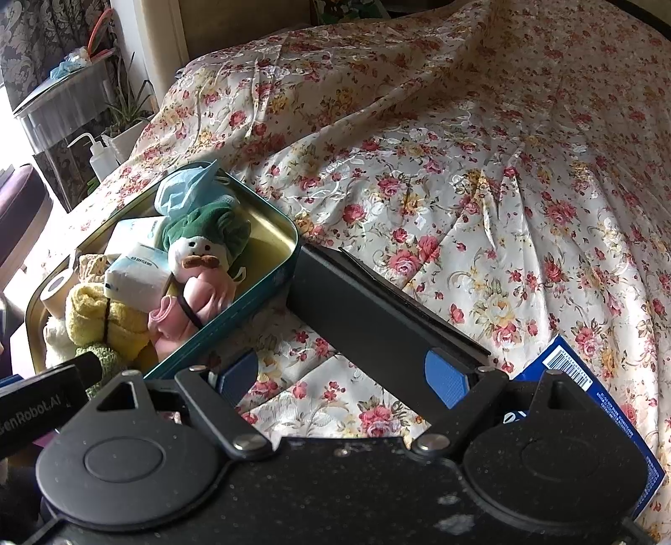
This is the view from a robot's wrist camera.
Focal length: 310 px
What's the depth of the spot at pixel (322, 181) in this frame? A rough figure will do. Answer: 14in.
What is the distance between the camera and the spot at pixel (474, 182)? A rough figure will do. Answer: 13in.
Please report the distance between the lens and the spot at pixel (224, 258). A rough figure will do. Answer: 10in.
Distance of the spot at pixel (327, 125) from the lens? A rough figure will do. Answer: 15in.
